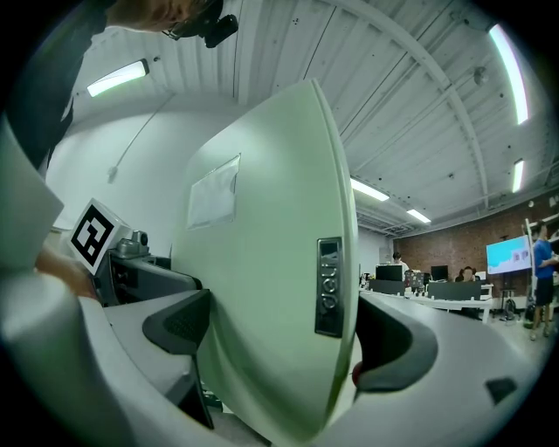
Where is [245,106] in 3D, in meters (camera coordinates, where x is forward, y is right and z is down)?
(1.194, -0.389, -1.350)

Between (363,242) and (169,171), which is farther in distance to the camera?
(363,242)

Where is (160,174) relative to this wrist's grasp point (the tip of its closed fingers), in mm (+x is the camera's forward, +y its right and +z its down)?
(685, -934, -442)

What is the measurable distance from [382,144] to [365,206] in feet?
7.79

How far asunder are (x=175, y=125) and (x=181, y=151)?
1.411ft

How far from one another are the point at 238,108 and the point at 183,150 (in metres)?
0.79

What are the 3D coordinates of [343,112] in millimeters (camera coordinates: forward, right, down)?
(1291, 817, -1425)

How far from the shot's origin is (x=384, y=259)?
15.732 ft

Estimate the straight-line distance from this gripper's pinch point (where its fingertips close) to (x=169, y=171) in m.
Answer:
1.20

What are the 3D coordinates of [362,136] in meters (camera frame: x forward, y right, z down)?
(1.561, 1.235, -1.292)

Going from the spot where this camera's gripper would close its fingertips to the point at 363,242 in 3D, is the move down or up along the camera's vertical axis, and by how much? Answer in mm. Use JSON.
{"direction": "down", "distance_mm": 694}

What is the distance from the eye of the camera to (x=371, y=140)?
5.199 feet

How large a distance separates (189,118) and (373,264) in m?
6.55

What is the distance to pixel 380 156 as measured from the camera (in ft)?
5.94

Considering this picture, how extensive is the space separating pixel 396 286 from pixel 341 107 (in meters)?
3.06

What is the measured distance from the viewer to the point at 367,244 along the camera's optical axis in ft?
15.41

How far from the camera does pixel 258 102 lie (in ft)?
4.14

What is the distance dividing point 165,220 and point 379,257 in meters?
6.59

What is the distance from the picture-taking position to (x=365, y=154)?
1845 millimetres

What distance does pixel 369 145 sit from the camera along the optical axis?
1672 millimetres

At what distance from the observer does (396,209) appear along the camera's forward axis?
3.33 m

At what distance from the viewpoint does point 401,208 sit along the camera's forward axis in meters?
2.83

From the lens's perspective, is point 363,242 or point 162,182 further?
point 363,242
